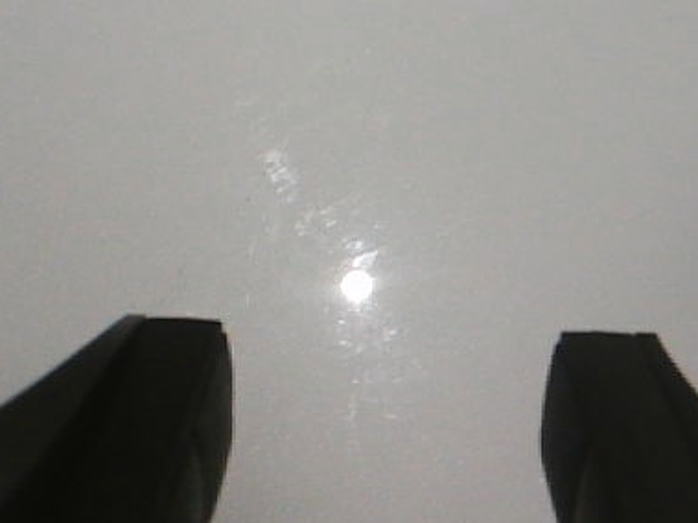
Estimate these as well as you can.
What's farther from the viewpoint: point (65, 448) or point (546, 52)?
Point (546, 52).
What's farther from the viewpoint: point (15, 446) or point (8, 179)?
Point (8, 179).
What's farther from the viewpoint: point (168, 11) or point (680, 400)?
Point (168, 11).
